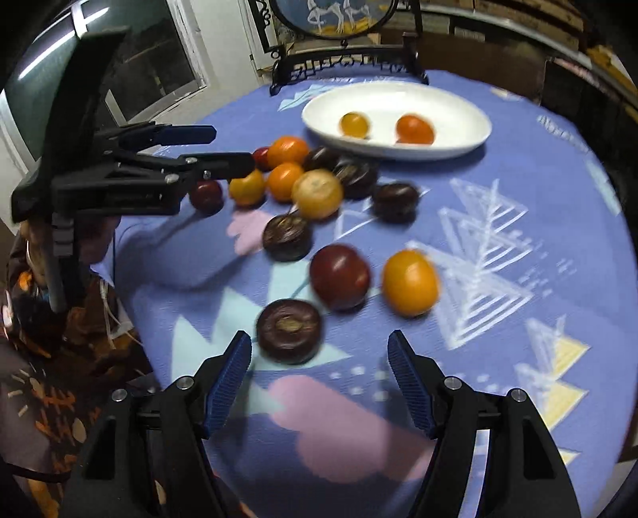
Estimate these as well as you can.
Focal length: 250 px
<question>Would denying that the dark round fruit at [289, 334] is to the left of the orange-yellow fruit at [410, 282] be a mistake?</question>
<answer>yes</answer>
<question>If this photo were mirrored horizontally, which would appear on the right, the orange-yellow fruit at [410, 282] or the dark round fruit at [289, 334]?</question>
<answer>the dark round fruit</answer>
